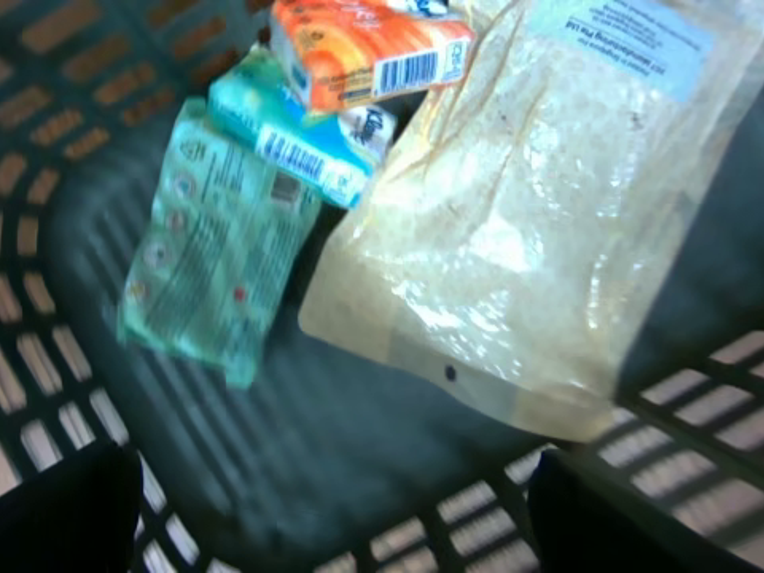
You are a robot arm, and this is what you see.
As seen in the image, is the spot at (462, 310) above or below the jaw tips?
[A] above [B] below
A
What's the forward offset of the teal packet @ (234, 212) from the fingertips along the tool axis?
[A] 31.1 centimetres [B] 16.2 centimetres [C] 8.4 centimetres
B
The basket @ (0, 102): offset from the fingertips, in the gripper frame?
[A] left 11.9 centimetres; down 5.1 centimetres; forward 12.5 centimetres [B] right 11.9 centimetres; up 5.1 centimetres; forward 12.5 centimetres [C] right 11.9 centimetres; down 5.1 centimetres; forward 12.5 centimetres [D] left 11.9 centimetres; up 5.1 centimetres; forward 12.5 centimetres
D
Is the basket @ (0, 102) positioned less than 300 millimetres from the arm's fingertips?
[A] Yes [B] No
A
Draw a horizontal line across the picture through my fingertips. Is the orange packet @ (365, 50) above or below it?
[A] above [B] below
A
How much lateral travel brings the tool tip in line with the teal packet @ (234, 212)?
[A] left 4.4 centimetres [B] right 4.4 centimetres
A
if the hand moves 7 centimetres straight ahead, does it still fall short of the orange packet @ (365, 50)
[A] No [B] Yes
B
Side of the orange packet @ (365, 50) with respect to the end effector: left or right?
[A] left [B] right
B
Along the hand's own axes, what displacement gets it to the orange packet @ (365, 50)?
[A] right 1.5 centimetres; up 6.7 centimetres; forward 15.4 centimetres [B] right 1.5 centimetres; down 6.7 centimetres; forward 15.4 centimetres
A
